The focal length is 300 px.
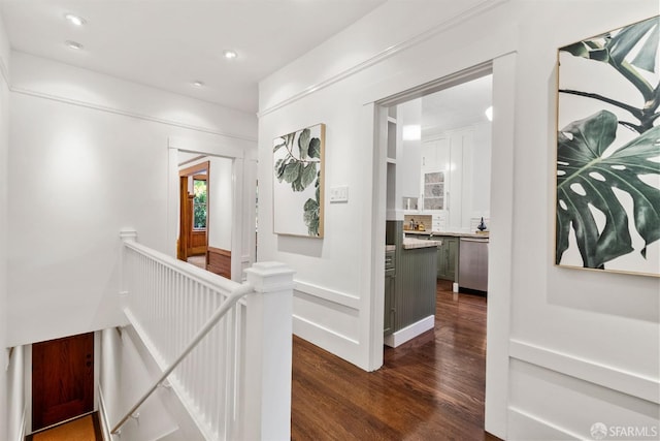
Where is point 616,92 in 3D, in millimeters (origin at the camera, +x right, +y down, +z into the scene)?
(1202, -537, 1277)

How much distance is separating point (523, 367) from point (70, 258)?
428 centimetres

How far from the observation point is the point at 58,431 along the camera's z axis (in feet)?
14.3

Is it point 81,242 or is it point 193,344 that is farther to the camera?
point 81,242

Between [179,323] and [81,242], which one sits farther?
[81,242]

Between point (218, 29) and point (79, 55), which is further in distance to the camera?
point (79, 55)

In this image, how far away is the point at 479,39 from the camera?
175 cm

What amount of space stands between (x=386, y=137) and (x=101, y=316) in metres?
3.79

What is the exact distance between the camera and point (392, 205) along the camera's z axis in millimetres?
2873

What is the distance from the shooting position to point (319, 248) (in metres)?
2.82

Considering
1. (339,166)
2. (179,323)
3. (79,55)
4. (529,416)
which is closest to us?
(529,416)

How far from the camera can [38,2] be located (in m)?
2.35

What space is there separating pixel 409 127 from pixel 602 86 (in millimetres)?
1950

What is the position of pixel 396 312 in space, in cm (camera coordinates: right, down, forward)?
(63, 87, 288)

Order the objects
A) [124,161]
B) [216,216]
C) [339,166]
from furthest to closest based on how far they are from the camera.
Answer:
1. [216,216]
2. [124,161]
3. [339,166]

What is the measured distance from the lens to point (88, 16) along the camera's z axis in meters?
2.50

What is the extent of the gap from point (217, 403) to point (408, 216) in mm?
5924

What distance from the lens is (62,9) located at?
2.43 m

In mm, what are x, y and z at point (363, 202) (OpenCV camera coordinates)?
(266, -139, 2410)

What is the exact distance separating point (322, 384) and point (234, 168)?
3486mm

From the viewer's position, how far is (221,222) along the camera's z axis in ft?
20.6

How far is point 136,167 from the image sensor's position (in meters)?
3.79

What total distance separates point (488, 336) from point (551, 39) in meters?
1.55
